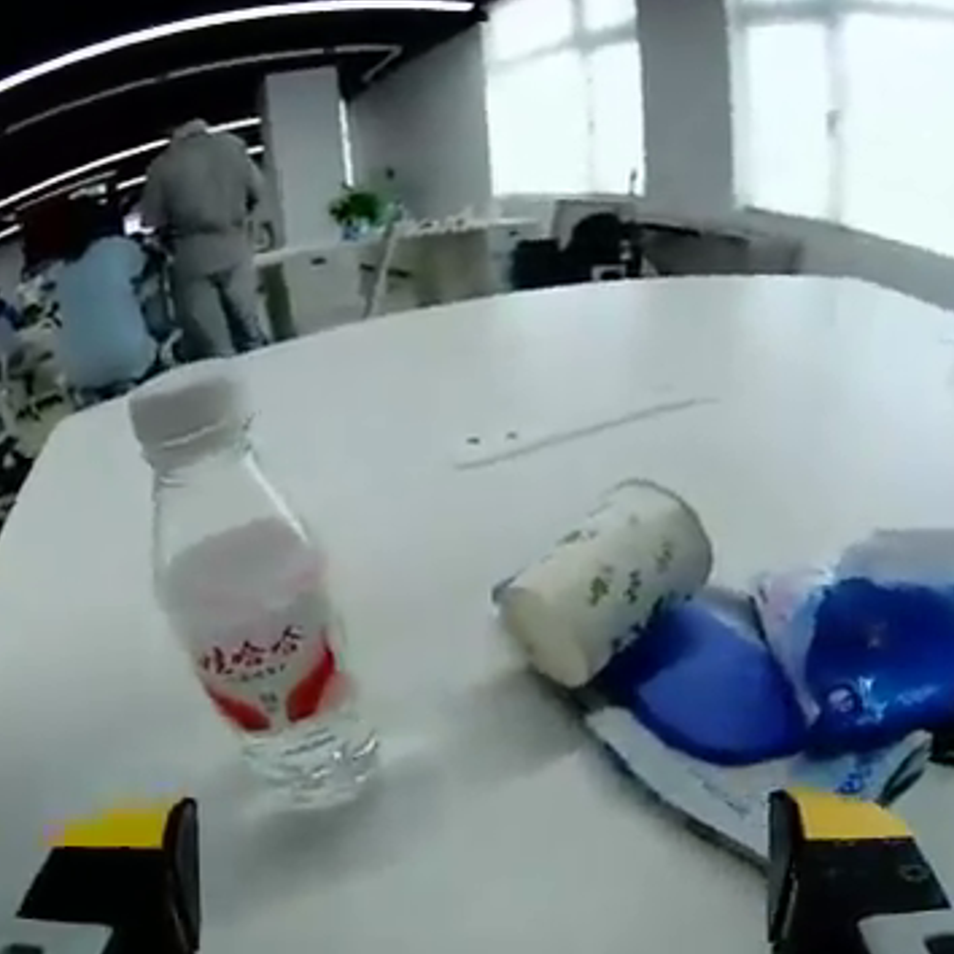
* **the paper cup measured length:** 10cm
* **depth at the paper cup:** 23cm
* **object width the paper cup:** 5cm
